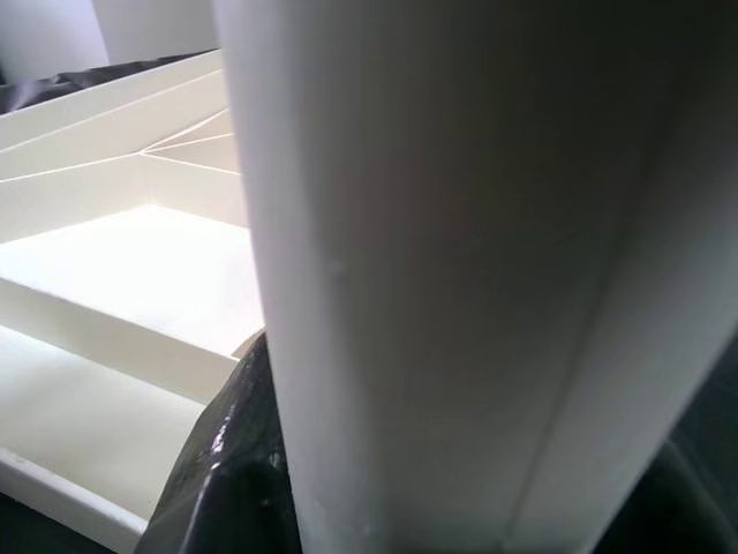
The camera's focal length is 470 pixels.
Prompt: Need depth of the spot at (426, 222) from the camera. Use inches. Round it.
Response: Approx. 2 inches.

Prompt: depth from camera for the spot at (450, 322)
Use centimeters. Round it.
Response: Approx. 5 centimeters.

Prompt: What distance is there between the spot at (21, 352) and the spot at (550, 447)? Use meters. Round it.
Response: Approx. 0.23 meters.

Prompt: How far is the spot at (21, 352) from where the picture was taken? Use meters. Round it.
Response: Approx. 0.20 meters.

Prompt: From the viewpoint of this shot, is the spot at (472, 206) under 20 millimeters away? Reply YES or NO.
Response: NO.

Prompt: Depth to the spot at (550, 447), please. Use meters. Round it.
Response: Approx. 0.06 meters.

